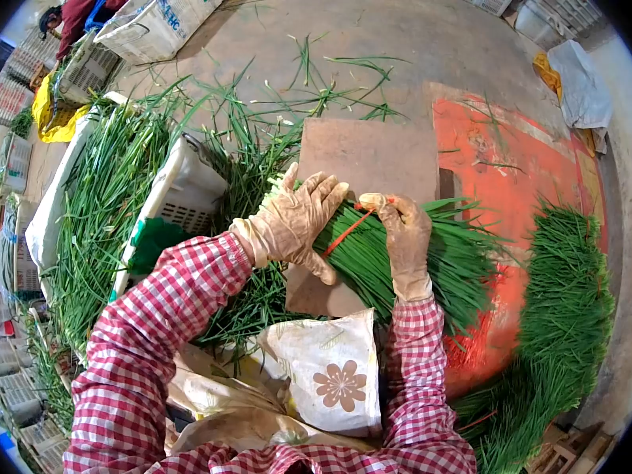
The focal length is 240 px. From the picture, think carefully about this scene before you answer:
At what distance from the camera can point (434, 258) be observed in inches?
13.85

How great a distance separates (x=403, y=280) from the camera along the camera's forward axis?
29.4cm

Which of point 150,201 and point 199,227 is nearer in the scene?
point 150,201

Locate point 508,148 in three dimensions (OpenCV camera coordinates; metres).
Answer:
(0.734, -0.336, 0.659)

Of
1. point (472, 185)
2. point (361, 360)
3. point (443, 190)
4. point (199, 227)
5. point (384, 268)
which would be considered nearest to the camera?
point (361, 360)

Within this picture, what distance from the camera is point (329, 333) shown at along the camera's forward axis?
29.1cm

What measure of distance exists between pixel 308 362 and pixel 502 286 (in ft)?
2.389

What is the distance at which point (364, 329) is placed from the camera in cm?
28.4

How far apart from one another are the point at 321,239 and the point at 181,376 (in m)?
0.346

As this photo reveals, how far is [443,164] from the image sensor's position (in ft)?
2.223

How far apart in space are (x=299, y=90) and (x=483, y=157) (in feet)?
2.233

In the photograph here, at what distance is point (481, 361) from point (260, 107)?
115.7cm

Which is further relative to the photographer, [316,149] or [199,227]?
[199,227]

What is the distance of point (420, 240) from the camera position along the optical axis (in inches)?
11.00

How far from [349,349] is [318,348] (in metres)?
0.039

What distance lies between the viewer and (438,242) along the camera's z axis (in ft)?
1.169

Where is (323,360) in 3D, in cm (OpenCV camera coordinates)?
(1.0, 14.6, 26.0)

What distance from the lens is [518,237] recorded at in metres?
0.636

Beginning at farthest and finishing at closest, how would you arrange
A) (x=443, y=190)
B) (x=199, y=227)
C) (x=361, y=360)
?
(x=199, y=227) > (x=443, y=190) > (x=361, y=360)

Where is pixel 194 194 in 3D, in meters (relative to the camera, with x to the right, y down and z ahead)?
(-0.284, -0.100, 0.515)

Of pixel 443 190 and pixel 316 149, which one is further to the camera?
pixel 443 190

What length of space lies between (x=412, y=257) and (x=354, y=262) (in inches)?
3.60

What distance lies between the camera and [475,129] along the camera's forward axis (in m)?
0.673
